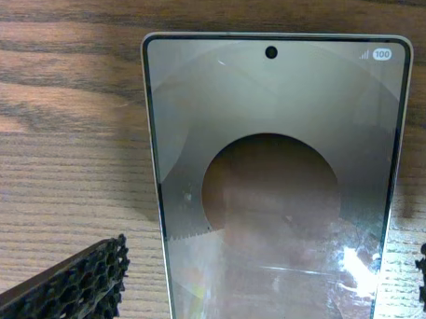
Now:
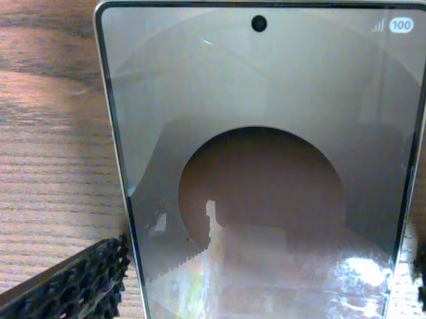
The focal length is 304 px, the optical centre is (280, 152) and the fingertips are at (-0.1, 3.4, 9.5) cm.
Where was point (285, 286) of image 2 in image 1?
[290, 269]
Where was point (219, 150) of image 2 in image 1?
[237, 152]
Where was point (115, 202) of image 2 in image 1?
[146, 198]
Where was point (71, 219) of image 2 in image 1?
[108, 212]
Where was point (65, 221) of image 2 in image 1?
[103, 214]
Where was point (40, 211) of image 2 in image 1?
[82, 205]
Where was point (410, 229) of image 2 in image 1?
[396, 222]
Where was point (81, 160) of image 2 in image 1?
[120, 162]
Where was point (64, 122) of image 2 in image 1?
[108, 129]
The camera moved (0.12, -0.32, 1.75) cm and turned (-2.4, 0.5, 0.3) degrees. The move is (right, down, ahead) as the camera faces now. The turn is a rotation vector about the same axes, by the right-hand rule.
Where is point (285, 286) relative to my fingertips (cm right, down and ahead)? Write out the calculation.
In image 1: (290, 269)
Lens distortion: small
Corrected for the turn = (290, 269) rotated by (2.4, -0.5, -0.3) degrees = (288, 255)
Parallax in y = 255 − 286 = -31 px
Pixels from centre = 255 − 152 = 103 px
Depth = (focal length × move down − pixels from centre × move ahead) / parallax = (304 × (-0.32) − 103 × 1.75) / (-31) = (-97.28 − 180.25) / (-31) = -277.53 / (-31) = 9.0 cm
Right of the camera = (x − centre x) × depth / focal length = (285 − 280) × 9.0 / 304 = 0.1 cm
Down from the camera = (y − centre y) × depth / focal length = (286 − 152) × 9.0 / 304 = 4.0 cm
From the fingertips = (right, down, depth) − fingertips = (0.1, 4.0, 9.0) − (-0.1, 3.4, 9.5) = (0.2, 0.6, -0.5) cm
Between the fingers? yes
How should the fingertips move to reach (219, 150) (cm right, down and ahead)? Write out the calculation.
In image 1: (237, 152)
Lens distortion: small
Corrected for the turn = (237, 152) rotated by (2.4, -0.5, -0.3) degrees = (234, 139)
Parallax in x = 234 − 219 = 15 px
Pixels from centre = 234 − 280 = -46 px
Depth = (focal length × move right − pixels from centre × move ahead) / parallax = (304 × 0.12 − (-46) × 1.75) / 15 = (36.48 − (-80.5)) / 15 = 116.98 / 15 = 7.8 cm
Right of the camera = (x − centre x) × depth / focal length = (219 − 280) × 7.8 / 304 = -1.6 cm
Down from the camera = (y − centre y) × depth / focal length = (150 − 152) × 7.8 / 304 = -0.1 cm
From the fingertips = (right, down, depth) − fingertips = (-1.6, -0.1, 7.8) − (-0.1, 3.4, 9.5) = (-1.5, -3.5, -1.7) cm
Between the fingers? no
